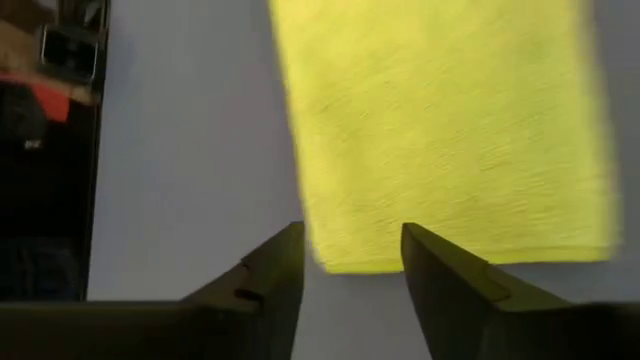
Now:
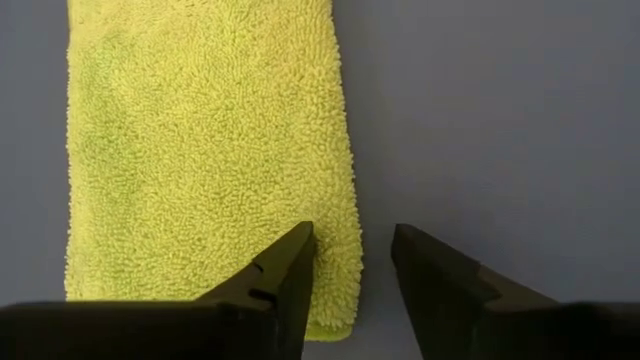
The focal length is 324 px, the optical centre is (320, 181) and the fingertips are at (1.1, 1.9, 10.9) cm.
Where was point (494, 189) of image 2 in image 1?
out of view
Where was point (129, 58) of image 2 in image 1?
[341, 29]
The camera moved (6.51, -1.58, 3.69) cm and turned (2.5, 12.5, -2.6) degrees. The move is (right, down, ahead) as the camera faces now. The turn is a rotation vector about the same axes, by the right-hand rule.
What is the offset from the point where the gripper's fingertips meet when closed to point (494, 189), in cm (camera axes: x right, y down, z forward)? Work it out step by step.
In image 1: out of view, so can't triangulate
Depth ≈ 11.2 cm
Right of the camera = (x − centre x) × depth / focal length = (494 − 320) × 11.2 / 324 = 6.0 cm
Down from the camera = (y − centre y) × depth / focal length = (189 − 181) × 11.2 / 324 = 0.3 cm
From the fingertips = (right, down, depth) − fingertips = (6.0, 0.3, 11.2) − (1.1, 1.9, 10.9) = (4.9, -1.6, 0.3) cm
Would closing now pinch that exact spot? maybe
